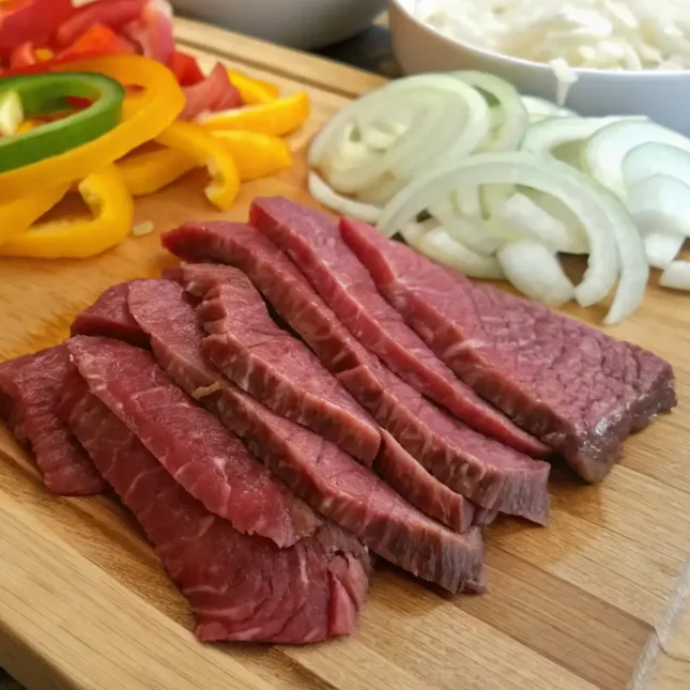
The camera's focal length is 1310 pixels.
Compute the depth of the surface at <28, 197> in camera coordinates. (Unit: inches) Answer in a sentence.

The surface at <28, 197> appears at a camera distance of 16.8 inches.

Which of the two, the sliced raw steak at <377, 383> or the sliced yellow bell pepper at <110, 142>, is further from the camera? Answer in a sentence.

Of the sliced raw steak at <377, 383> and the sliced yellow bell pepper at <110, 142>, the one with the larger depth is the sliced yellow bell pepper.

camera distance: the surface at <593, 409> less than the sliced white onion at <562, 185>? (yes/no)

Yes

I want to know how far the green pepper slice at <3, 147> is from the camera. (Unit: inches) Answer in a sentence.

The estimated depth of the green pepper slice at <3, 147> from the camera is 16.3 inches.

